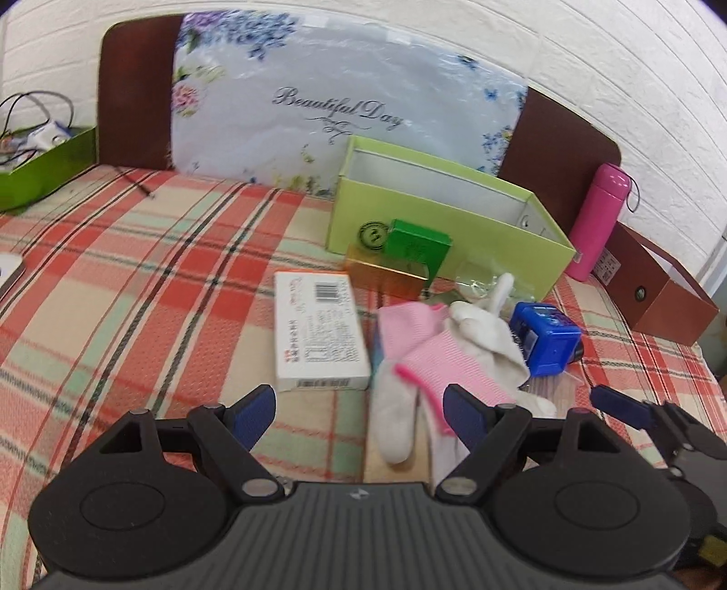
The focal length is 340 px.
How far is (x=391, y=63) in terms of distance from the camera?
34.5 centimetres

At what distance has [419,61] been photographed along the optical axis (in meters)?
0.339

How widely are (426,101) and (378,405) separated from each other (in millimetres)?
379

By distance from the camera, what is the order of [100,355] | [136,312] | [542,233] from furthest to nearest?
1. [542,233]
2. [136,312]
3. [100,355]

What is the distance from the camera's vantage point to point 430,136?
408 millimetres

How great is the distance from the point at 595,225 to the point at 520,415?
1.572ft

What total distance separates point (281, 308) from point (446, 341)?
12.7 centimetres

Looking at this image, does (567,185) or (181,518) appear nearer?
(181,518)

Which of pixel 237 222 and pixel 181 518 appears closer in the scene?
pixel 181 518

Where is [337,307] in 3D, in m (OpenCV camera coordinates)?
(-0.017, 0.000, 0.275)

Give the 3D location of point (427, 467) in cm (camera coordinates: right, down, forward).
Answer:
(4.0, 9.3, 17.7)

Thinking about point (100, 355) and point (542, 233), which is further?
point (542, 233)

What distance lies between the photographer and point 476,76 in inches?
13.57

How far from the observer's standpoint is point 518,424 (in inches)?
3.38

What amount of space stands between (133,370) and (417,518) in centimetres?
23.3

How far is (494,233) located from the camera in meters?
0.322

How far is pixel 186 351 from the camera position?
23.2 centimetres

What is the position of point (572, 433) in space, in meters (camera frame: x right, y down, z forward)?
(0.058, 0.034, 0.073)

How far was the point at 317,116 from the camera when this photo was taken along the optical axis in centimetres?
39.8

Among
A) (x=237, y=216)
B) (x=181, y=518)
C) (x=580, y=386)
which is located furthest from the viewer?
(x=237, y=216)

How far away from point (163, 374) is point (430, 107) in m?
0.425

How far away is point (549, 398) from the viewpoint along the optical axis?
279 mm

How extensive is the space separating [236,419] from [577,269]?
541mm
